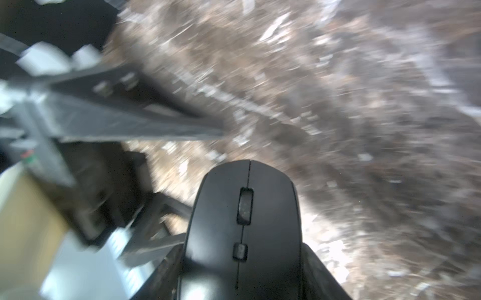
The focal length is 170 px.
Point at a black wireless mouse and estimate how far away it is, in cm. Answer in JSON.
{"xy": [244, 240], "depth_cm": 8.5}
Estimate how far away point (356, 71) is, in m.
0.182
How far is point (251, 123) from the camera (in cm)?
23.4
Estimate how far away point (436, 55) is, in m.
0.154
